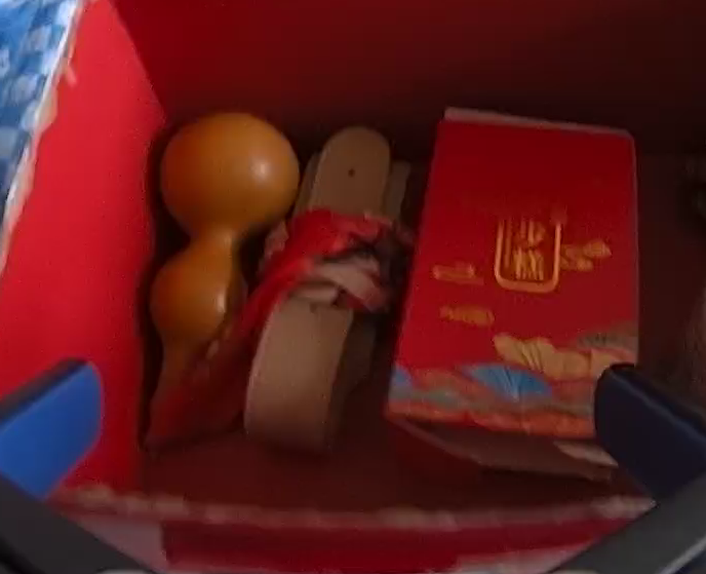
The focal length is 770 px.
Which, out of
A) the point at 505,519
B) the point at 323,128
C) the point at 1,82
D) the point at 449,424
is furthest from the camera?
the point at 1,82

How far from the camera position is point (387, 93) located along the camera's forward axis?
29.6 cm

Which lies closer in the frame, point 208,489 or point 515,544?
point 515,544

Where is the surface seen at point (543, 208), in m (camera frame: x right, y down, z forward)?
(0.069, -0.027, 0.268)

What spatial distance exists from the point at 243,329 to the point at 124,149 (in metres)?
0.080

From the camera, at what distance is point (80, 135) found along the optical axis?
234 millimetres

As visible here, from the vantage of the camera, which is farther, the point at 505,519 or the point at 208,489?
the point at 208,489

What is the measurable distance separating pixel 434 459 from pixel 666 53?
0.571ft

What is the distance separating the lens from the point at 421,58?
10.94 inches

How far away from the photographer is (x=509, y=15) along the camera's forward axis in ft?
0.843

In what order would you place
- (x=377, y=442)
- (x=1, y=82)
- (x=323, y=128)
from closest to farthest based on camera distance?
(x=377, y=442) → (x=323, y=128) → (x=1, y=82)

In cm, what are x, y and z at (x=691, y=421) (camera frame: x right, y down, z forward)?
(4.8, 2.1, 10.2)

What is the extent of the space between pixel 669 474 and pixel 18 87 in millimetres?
427

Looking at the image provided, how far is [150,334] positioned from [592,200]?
177 mm

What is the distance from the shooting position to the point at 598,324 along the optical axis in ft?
0.797

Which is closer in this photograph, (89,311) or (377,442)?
(89,311)

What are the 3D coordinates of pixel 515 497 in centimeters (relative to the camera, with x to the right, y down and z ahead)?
(5.6, 7.4, 25.6)

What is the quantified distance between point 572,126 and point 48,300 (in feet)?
0.663

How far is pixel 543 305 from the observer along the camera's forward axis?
24.8cm

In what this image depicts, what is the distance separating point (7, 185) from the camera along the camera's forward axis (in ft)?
1.257

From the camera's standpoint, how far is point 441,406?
0.233 m

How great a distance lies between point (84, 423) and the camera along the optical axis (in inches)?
4.89

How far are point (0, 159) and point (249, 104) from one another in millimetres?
180
